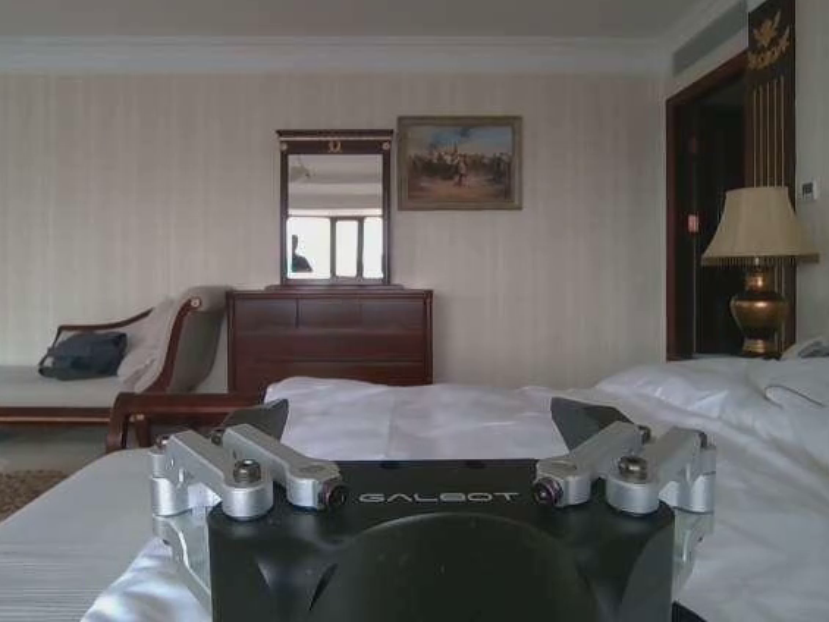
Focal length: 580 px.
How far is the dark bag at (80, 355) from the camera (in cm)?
319.0
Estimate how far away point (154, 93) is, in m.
3.701
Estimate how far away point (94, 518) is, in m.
1.184
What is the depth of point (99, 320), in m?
3.683
